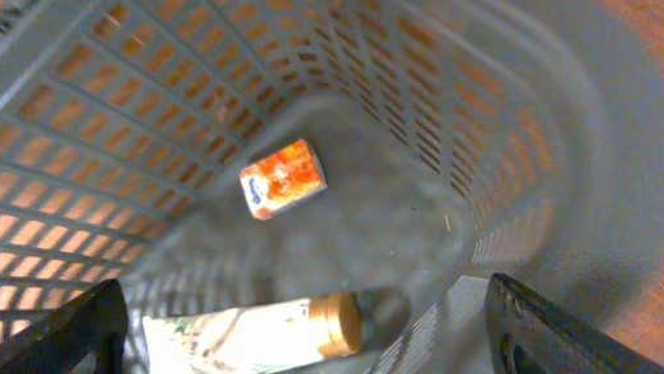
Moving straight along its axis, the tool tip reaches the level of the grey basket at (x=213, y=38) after 0.256 metres.
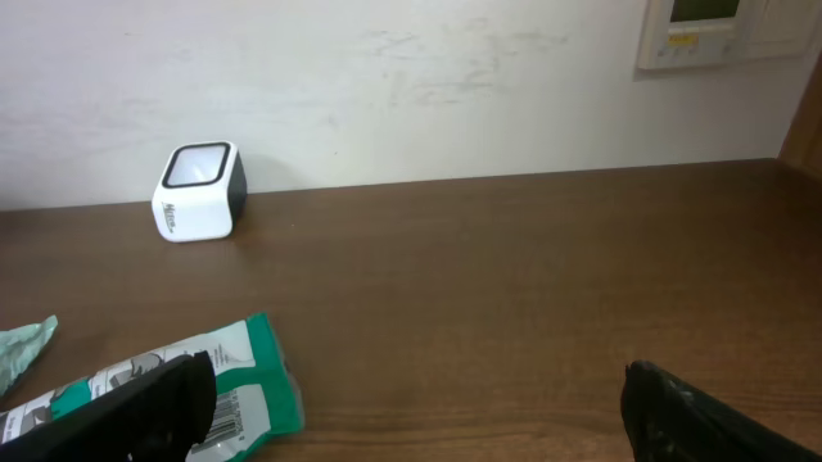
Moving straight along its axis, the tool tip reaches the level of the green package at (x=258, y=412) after 0.125 metres.
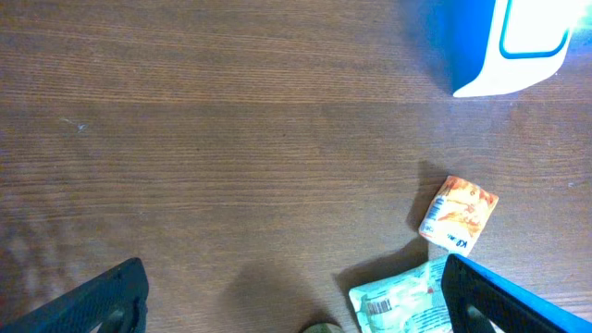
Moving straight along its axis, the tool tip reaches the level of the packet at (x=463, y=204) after 0.200 metres.
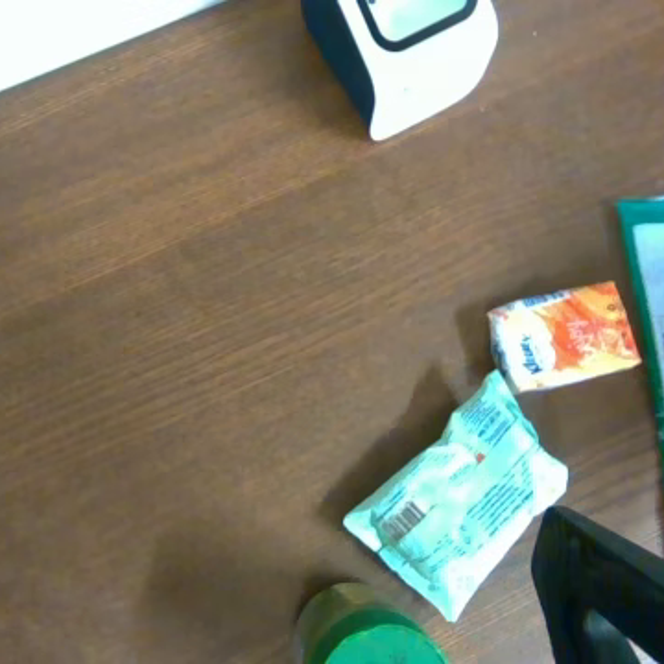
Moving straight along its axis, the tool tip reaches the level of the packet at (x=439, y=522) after 0.188 metres.
